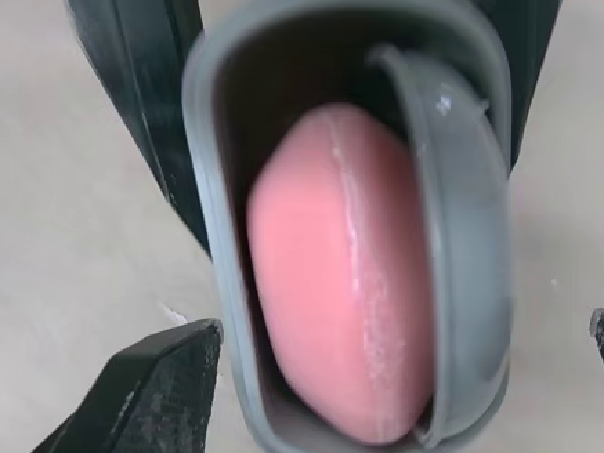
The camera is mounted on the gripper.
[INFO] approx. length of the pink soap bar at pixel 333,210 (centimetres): 5.0
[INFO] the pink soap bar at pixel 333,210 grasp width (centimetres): 2.6
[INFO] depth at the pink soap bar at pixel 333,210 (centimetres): 6.9
